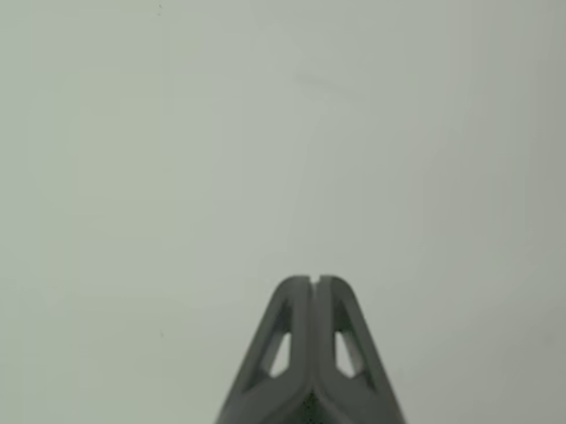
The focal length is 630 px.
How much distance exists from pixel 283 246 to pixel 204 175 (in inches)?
3.99

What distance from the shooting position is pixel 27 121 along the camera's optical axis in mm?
563

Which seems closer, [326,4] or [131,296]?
[326,4]

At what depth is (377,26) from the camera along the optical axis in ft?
1.725

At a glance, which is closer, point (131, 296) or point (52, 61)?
point (52, 61)

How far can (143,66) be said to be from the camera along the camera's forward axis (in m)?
0.543

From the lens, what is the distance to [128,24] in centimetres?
53.1

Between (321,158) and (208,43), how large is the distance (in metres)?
0.138

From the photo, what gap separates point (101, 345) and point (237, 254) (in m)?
0.181

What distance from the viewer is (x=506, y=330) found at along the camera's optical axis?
631mm

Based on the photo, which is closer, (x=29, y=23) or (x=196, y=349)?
(x=29, y=23)

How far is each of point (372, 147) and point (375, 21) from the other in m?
0.108

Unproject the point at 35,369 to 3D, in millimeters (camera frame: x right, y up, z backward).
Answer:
(-263, -168, -661)

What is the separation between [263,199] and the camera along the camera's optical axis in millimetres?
585

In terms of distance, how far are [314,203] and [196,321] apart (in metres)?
0.176

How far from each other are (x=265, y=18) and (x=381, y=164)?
162 mm

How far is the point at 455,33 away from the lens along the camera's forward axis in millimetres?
525

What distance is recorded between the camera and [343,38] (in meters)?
0.530

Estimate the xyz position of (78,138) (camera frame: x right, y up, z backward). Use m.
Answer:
(-0.182, 0.065, -0.567)

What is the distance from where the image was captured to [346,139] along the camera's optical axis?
56.2cm

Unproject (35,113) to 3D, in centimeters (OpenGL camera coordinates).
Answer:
(-21.6, 8.5, -56.0)
